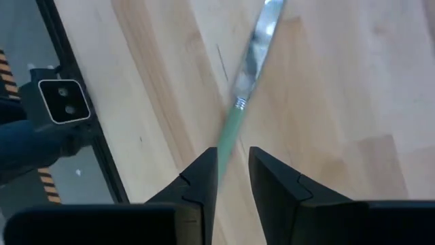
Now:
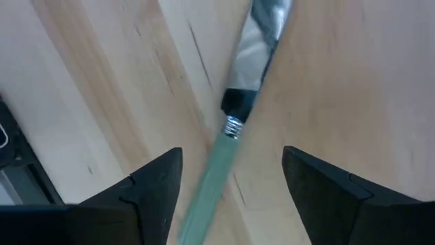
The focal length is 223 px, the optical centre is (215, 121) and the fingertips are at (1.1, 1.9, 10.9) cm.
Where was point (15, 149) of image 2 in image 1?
[90, 122]
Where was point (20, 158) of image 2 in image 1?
[90, 130]
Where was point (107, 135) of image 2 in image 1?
[157, 112]
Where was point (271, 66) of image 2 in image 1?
[263, 69]
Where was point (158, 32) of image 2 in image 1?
[198, 49]
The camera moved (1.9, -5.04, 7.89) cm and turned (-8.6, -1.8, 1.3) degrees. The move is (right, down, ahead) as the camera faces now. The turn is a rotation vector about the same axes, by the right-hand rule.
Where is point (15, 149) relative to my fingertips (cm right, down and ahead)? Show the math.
Match in image 1: (90, 122)
Lens distortion: small
With the camera's turn undone = (90, 122) rotated by (8.6, 1.8, -1.3) degrees = (98, 91)
Parallax in x = 98 − 15 = 83 px
Pixels from centre = 98 − 215 = -117 px
Depth = (focal length × move right − pixels from centre × move ahead) / parallax = (223 × 1.9 − (-117) × 7.89) / 83 = (423.7 − (-923.13)) / 83 = 1346.83 / 83 = 16.2 cm
Right of the camera ≈ -14.8 cm
Down from the camera ≈ 2.1 cm
Offset = (right, down, depth) − fingertips = (-14.8, 2.1, 16.2) − (1.1, 1.9, 10.9) = (-15.9, 0.2, 5.3) cm
Would the fingertips close on that exact spot? no
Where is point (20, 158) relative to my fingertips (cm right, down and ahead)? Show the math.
Match in image 1: (90, 130)
Lens distortion: small
With the camera's turn undone = (90, 130) rotated by (8.6, 1.8, -1.3) degrees = (98, 99)
Parallax in x = 98 − 20 = 78 px
Pixels from centre = 98 − 215 = -117 px
Depth = (focal length × move right − pixels from centre × move ahead) / parallax = (223 × 1.9 − (-117) × 7.89) / 78 = (423.7 − (-923.13)) / 78 = 1346.83 / 78 = 17.3 cm
Right of the camera ≈ -15.4 cm
Down from the camera ≈ 3.0 cm
Offset = (right, down, depth) − fingertips = (-15.4, 3.0, 17.3) − (1.1, 1.9, 10.9) = (-16.5, 1.1, 6.4) cm
Would the fingertips close on that exact spot? no
